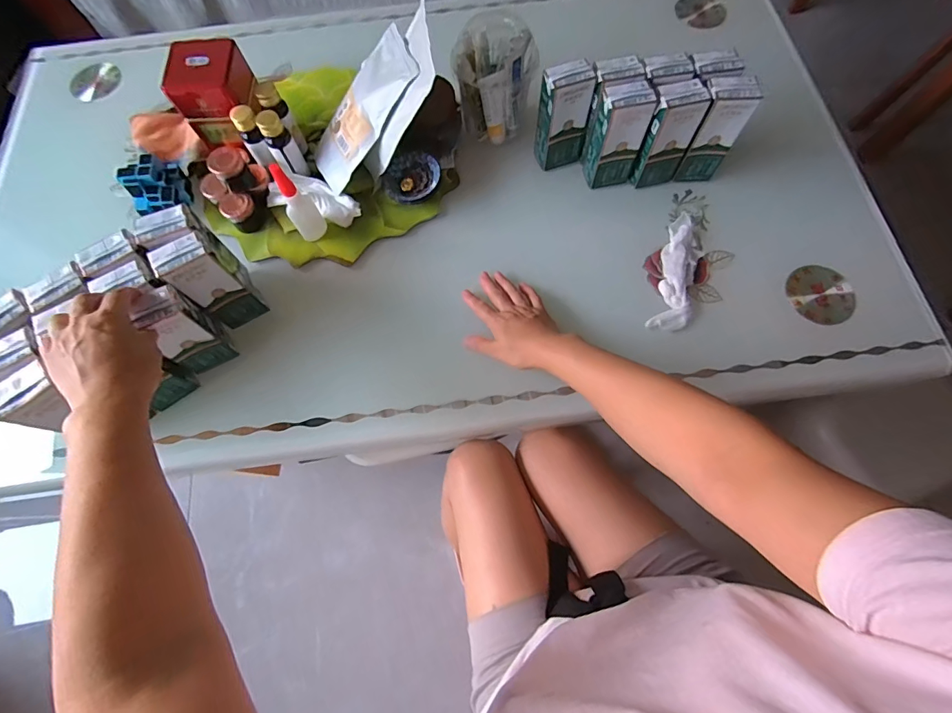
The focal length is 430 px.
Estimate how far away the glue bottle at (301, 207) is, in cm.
54.9
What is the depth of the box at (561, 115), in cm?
57.1
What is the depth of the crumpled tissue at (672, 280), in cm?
57.0
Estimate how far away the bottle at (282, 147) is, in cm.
57.4
